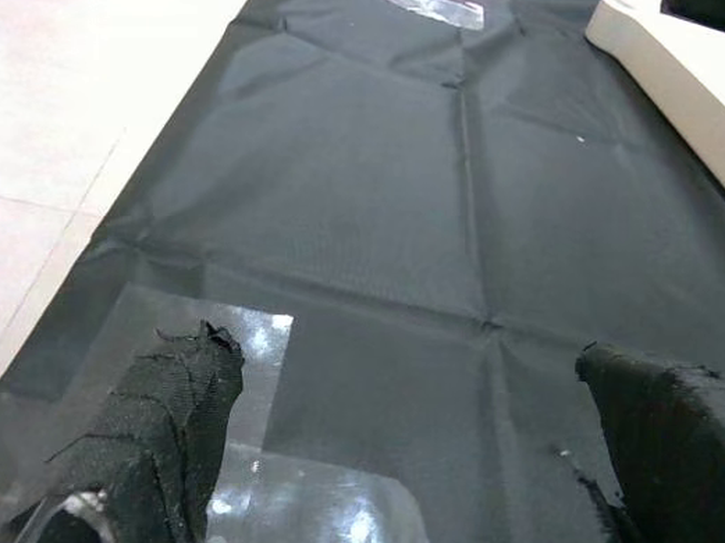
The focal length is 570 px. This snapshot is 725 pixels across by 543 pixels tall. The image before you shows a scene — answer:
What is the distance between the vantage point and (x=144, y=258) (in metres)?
0.202

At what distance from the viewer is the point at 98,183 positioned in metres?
1.157

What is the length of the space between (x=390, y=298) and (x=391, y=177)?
0.263ft

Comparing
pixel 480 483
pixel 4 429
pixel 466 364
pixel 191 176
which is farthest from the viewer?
pixel 191 176

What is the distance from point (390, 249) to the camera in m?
0.239

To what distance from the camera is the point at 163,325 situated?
0.608ft

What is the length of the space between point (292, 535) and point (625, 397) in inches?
3.85

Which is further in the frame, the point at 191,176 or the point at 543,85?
the point at 543,85

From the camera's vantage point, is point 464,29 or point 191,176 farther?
point 464,29

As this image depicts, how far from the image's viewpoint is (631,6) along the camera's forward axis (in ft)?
1.666

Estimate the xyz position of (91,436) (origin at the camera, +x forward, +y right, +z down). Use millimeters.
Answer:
(67, -32, 19)

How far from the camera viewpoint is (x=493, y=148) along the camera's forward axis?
325 millimetres

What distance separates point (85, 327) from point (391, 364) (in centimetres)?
9.9

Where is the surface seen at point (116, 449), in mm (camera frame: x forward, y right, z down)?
(65, -28, 20)

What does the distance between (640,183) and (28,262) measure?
982mm

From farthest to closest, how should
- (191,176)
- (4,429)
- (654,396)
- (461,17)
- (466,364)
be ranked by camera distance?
(461,17)
(191,176)
(466,364)
(4,429)
(654,396)

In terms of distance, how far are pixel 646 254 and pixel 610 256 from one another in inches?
1.04

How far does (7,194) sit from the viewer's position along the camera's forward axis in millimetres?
1077

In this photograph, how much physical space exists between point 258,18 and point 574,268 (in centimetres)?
24.4

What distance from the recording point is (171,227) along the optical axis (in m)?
0.215

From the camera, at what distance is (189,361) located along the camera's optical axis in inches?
3.39

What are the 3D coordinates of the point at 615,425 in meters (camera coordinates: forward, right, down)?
(0.092, 0.042, 0.026)
